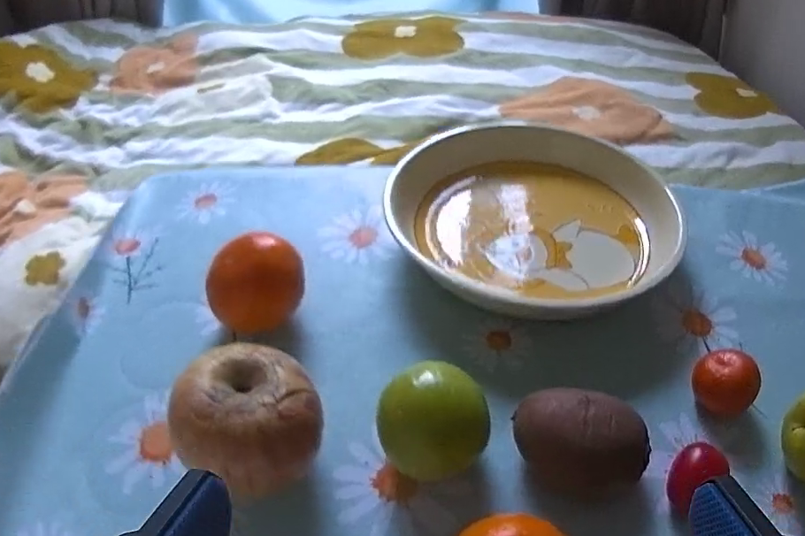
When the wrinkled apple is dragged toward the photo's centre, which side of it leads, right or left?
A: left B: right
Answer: B
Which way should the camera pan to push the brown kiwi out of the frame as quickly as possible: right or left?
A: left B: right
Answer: A
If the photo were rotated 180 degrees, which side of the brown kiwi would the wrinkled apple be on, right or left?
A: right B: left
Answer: A
